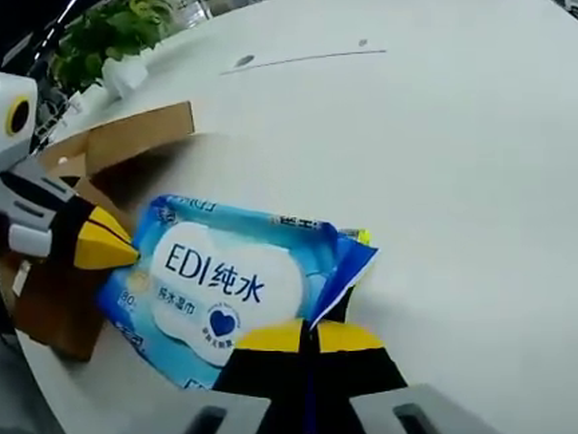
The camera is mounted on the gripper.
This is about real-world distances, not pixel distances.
[INFO] Euclidean the spot at <183, 157>–the spot at <392, 74>: 26.3 centimeters
[INFO] closest to lens, the spot at <502, 350> or the spot at <321, 38>: the spot at <502, 350>
[INFO] range the spot at <321, 38> to the spot at <502, 350>: 47.7 centimeters
